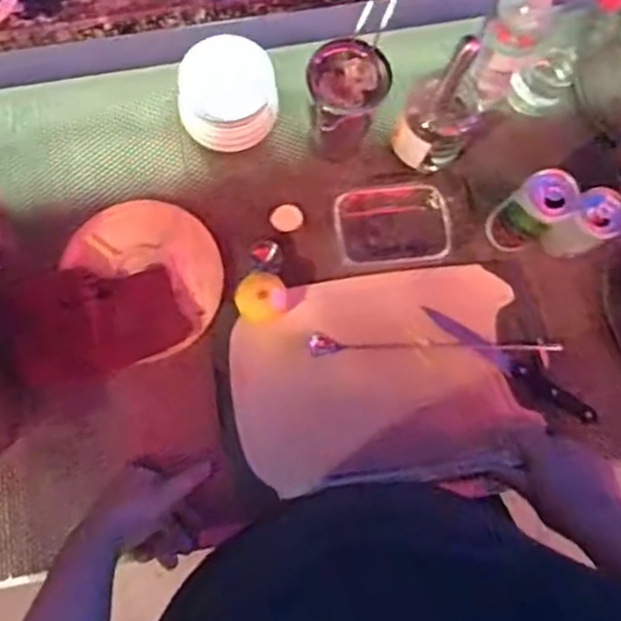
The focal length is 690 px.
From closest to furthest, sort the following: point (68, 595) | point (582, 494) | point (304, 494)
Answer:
point (68, 595) < point (582, 494) < point (304, 494)

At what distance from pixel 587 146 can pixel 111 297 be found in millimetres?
639

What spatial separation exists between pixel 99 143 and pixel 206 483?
0.457 m

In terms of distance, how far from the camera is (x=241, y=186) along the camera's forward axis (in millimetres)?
855

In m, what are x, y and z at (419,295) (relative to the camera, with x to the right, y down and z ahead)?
(0.130, -0.022, 0.852)

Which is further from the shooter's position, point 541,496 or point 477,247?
point 477,247

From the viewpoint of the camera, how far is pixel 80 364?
808mm

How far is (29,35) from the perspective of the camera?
23.71 inches

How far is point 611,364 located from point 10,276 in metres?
0.720

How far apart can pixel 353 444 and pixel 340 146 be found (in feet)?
1.154

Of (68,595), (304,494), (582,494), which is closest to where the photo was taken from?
(68,595)

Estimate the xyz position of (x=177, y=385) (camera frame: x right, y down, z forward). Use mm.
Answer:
(-161, 85, 830)

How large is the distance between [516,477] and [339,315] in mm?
260

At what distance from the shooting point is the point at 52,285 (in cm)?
78.5

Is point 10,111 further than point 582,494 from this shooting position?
Yes

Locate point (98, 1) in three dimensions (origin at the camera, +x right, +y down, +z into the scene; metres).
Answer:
(-0.202, -0.294, 0.609)

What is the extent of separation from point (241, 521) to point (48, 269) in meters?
0.361

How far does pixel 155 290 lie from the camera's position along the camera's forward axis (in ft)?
2.688

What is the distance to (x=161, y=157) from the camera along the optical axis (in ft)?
2.909

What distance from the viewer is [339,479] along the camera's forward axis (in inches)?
32.44

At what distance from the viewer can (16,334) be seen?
796mm

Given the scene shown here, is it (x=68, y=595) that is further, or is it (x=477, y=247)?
(x=477, y=247)

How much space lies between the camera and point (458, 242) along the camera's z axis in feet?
2.902
